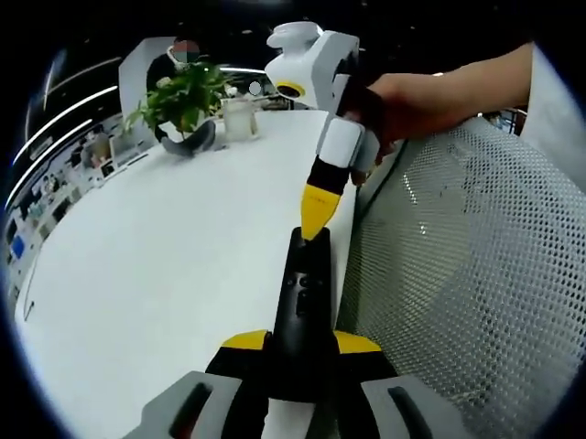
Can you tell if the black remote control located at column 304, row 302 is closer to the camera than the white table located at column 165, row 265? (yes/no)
yes

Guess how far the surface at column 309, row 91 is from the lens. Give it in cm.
12.9 centimeters

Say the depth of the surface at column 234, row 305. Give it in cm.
14.5 centimeters

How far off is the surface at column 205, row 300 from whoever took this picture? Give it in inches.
5.8 inches

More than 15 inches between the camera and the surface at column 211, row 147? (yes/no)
yes

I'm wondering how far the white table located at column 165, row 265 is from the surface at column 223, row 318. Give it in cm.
10.4 centimeters

